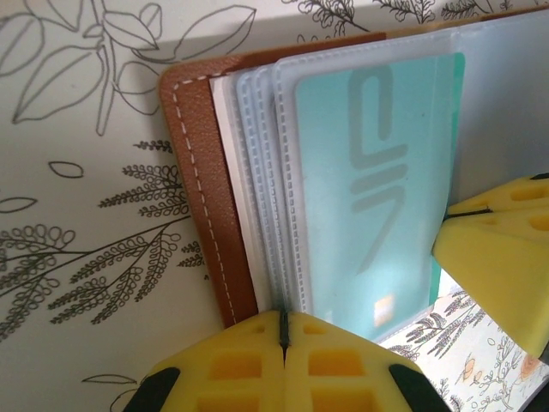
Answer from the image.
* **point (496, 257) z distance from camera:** 3.7 inches
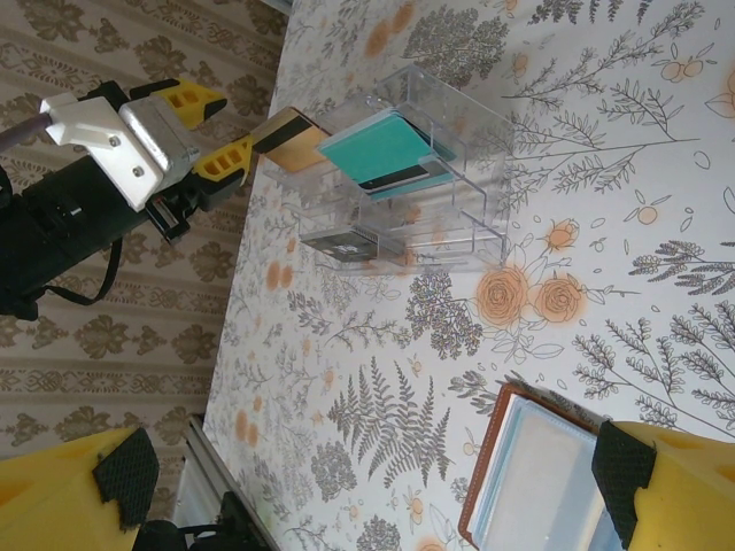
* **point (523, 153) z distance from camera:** 11.8 inches
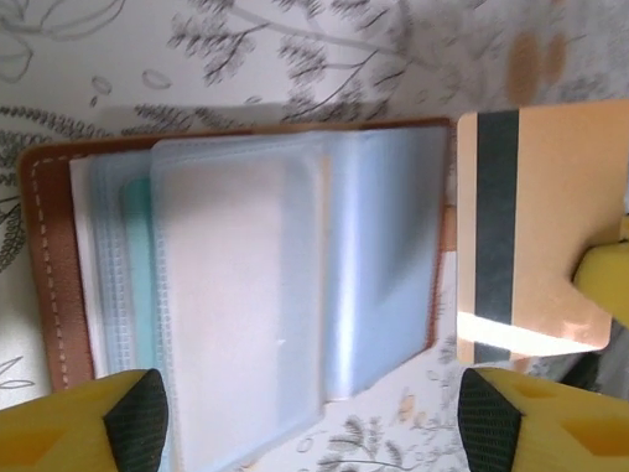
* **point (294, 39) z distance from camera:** 5.5 inches
